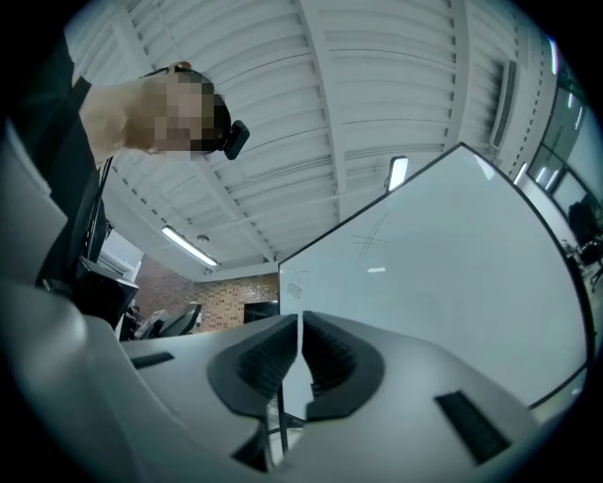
**Depth reading at pixel x=252, y=247? (in metres)**
2.75 m

**depth of pixel x=270, y=265
(in metres)**
2.77 m

**Which has the larger distance to the camera, pixel x=189, y=185 or pixel x=408, y=249?**
Pixel x=189, y=185

